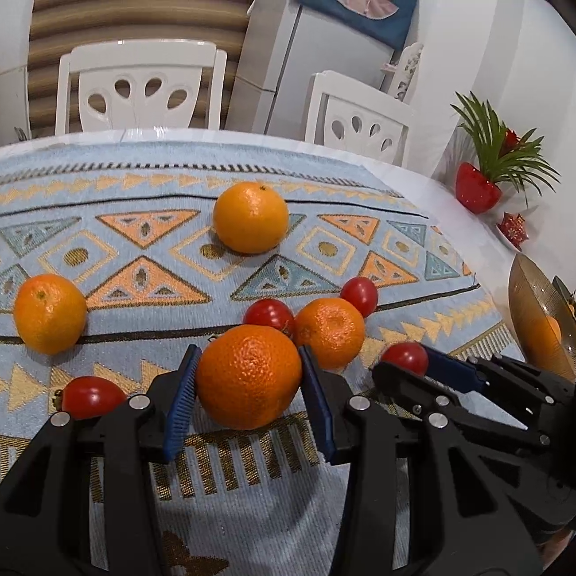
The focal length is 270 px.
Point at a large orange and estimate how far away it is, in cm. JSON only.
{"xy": [248, 375], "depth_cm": 9.4}
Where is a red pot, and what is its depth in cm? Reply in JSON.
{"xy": [470, 188], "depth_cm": 53.1}
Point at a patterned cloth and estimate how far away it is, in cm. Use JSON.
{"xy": [118, 219], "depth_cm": 19.7}
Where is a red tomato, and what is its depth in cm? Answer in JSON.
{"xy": [88, 397], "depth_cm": 9.4}
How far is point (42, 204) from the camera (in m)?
0.190
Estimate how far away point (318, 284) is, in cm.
20.1
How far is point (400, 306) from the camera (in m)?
0.206
